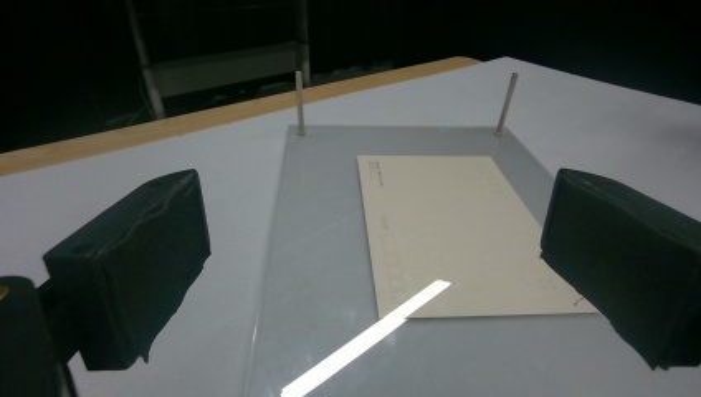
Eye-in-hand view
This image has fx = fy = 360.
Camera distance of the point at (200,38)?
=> 171.3 cm
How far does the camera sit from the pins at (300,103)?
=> 37.2 cm
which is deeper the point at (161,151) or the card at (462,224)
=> the point at (161,151)
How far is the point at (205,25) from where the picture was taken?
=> 169.0 cm
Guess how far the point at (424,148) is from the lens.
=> 37.4 cm
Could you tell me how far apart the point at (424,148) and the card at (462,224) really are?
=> 12.4 cm
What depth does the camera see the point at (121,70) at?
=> 165.9 cm
